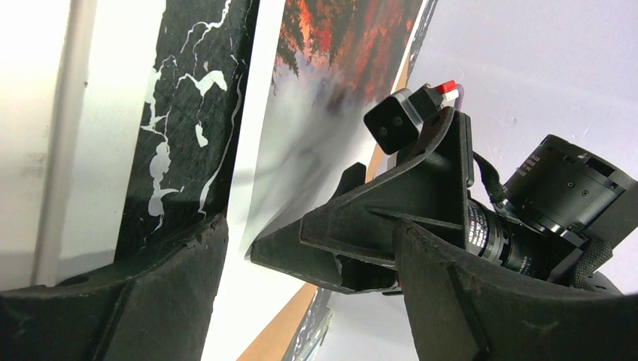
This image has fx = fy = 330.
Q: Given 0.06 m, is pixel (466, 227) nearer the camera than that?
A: no
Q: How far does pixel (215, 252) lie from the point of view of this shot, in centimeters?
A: 13.4 cm
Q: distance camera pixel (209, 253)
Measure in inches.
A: 5.0 in
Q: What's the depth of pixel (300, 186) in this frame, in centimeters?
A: 23.8 cm
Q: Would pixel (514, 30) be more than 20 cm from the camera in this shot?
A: yes
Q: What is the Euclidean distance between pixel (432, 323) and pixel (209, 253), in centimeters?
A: 8.3 cm
